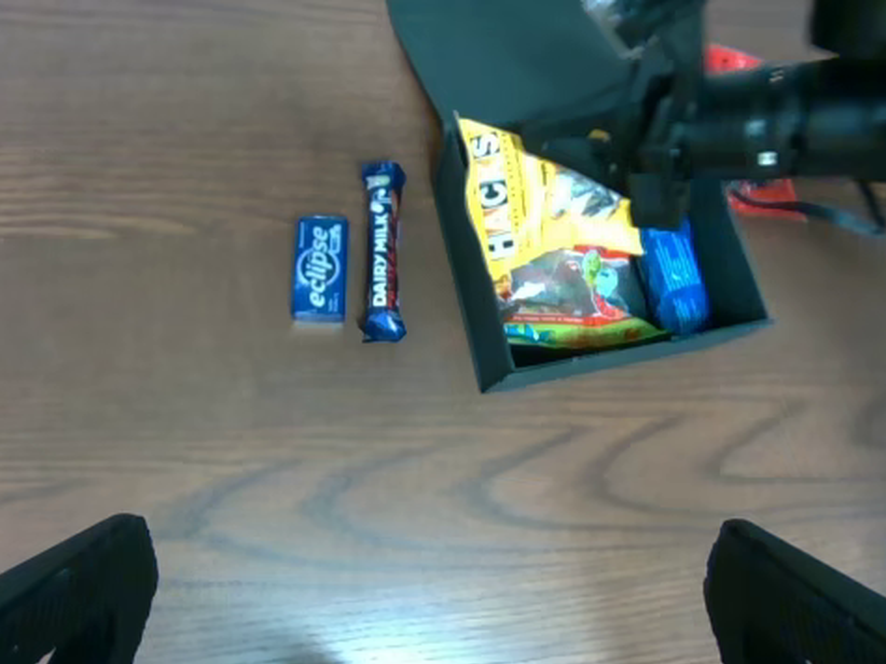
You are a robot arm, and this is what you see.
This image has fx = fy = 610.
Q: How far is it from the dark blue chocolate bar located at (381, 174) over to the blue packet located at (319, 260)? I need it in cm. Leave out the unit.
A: 8.5
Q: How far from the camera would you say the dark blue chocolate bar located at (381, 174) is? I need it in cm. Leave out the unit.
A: 47.3
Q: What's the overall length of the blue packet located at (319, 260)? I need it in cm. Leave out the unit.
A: 8.2
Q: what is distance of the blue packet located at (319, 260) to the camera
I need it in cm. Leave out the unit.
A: 45.2
